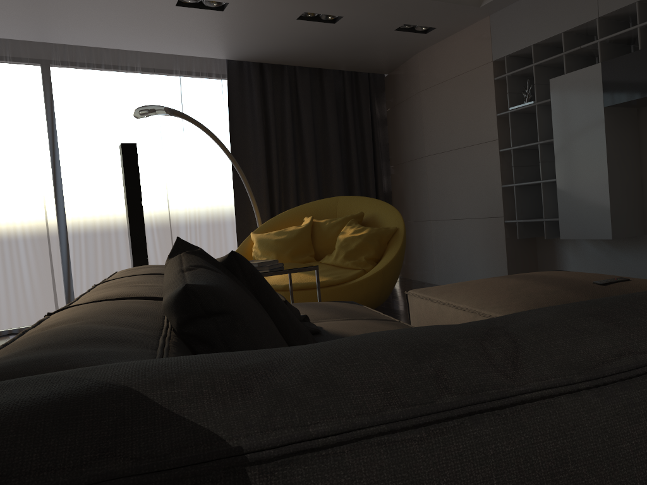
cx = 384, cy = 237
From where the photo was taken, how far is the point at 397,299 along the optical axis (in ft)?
17.3

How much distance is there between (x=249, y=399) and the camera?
431mm

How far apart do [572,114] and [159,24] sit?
11.1 ft

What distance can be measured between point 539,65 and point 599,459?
4.53 m

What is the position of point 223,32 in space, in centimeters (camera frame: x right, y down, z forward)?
(-140, -178, 484)

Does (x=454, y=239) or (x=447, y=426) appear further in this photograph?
(x=454, y=239)

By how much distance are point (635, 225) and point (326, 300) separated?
2380 mm

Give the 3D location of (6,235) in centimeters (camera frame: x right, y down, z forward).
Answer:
(-337, -1, 495)

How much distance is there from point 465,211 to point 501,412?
5096mm

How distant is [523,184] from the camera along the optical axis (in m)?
4.78

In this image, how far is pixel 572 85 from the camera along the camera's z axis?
423cm

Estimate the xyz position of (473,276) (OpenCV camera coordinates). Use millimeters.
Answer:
(876, 394, 5478)

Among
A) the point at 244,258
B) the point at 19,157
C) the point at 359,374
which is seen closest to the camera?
the point at 359,374

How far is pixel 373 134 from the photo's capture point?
6817mm

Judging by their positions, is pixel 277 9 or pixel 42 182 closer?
pixel 277 9

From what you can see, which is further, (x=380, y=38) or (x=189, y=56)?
(x=189, y=56)

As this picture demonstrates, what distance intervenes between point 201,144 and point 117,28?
1578 mm

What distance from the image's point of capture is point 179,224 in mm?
5852

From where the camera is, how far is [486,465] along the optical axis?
436 millimetres

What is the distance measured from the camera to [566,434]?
464 millimetres

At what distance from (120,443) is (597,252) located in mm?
4692

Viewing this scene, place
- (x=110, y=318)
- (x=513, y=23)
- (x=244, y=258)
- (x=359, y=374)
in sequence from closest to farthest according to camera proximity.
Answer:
(x=359, y=374), (x=110, y=318), (x=244, y=258), (x=513, y=23)

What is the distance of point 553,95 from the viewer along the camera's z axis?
4.40 meters
